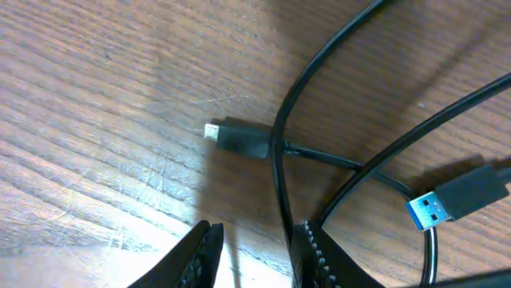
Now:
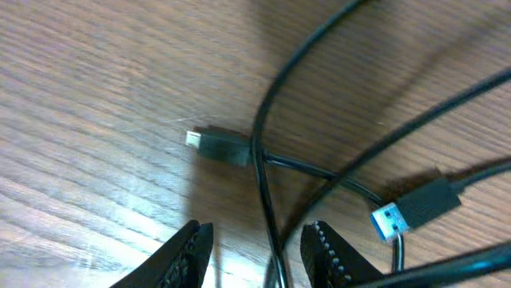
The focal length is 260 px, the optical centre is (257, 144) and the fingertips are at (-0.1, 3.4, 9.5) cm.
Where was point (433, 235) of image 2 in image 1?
[475, 225]
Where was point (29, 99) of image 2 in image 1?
[61, 79]
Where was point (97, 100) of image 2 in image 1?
[128, 80]
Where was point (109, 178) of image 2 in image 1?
[140, 159]
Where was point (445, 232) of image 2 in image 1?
[489, 222]
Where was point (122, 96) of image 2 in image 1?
[152, 76]
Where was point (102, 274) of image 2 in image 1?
[133, 254]
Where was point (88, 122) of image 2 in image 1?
[119, 102]
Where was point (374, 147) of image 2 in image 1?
[413, 132]
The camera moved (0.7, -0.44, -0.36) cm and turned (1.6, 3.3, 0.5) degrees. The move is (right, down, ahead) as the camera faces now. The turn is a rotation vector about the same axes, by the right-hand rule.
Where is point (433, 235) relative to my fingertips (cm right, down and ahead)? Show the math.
In image 1: (475, 225)
Lens distortion: small
Corrected for the turn = (475, 225) rotated by (-1.6, -3.3, -0.5) degrees = (453, 227)
Shift in x = 453 − 433 = 20 px
Pixels from centre = 453 − 257 = 196 px
Depth = (focal length × move right − pixels from centre × move ahead) / shift = (260 × 0.7 − 196 × (-0.36)) / 20 = (182 − (-70.56)) / 20 = 252.56 / 20 = 12.6 cm
Right of the camera = (x − centre x) × depth / focal length = (433 − 257) × 12.6 / 260 = 8.5 cm
Down from the camera = (y − centre y) × depth / focal length = (235 − 144) × 12.6 / 260 = 4.4 cm
Offset = (right, down, depth) − fingertips = (8.5, 4.4, 12.6) − (-0.1, 3.4, 9.5) = (8.6, 1.0, 3.1) cm
Between the fingers? no
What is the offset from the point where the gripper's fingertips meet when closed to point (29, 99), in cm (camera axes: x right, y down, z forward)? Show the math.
In image 1: (61, 79)
Lens distortion: small
Corrected for the turn = (61, 79) rotated by (-1.6, -3.3, -0.5) degrees = (37, 86)
Shift in y = 86 − 99 = -13 px
Pixels from centre = 86 − 144 = -58 px
Depth = (focal length × move down − pixels from centre × move ahead) / shift = (260 × (-0.44) − (-58) × (-0.36)) / (-13) = (-114.4 − 20.88) / (-13) = -135.28 / (-13) = 10.4 cm
Right of the camera ≈ -9.3 cm
Down from the camera ≈ -1.8 cm
Offset = (right, down, depth) − fingertips = (-9.3, -1.8, 10.4) − (-0.1, 3.4, 9.5) = (-9.2, -5.2, 0.9) cm
Between the fingers? no
